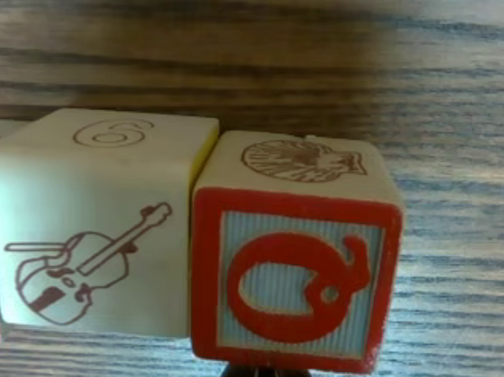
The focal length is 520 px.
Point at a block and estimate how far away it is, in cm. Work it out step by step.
Location: (298, 202)
Edges: (193, 244), (396, 260)
Size in the image = sqrt((396 - 193)**2 + (260 - 244)**2) = 204 px
Physical size ~ 2.8 cm
Depth = focal length * physical size / size in the image = 520 * 2.8 / 204 = 7.1 cm
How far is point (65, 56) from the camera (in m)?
0.10
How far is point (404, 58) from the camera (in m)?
0.09
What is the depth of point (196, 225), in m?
0.07
